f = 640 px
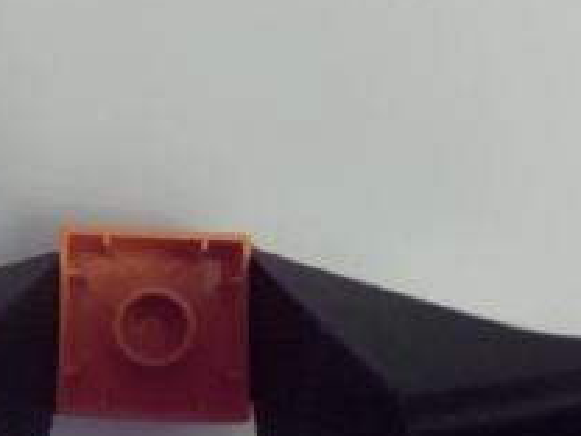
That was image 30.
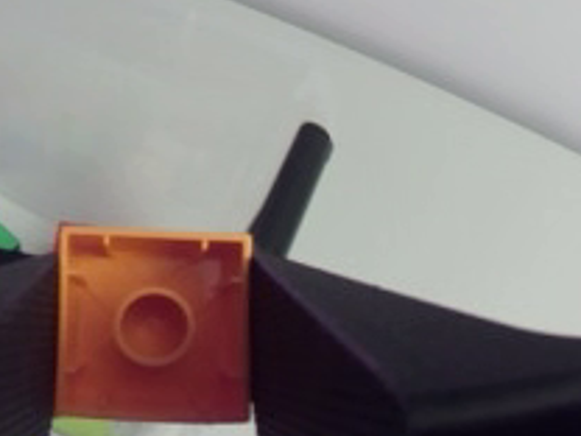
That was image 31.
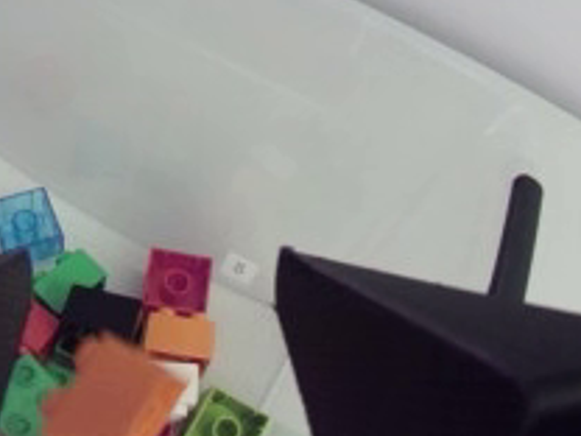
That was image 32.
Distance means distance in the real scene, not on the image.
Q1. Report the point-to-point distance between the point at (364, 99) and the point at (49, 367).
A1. 0.174 m

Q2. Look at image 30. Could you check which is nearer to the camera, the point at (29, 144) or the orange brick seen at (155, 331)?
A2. the orange brick seen at (155, 331)

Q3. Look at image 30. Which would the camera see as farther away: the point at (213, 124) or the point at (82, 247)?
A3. the point at (213, 124)

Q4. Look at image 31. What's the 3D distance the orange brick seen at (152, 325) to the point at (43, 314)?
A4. 0.020 m

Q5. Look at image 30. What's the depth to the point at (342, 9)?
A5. 0.148 m

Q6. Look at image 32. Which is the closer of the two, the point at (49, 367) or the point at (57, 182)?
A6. the point at (49, 367)

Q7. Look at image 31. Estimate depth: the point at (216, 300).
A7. 0.101 m

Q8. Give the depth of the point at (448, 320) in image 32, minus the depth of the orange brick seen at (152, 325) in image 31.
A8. -0.023 m

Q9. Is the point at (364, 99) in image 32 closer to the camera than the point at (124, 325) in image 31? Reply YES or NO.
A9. NO

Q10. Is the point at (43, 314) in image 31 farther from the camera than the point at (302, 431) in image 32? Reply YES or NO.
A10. NO

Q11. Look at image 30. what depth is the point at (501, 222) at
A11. 0.148 m

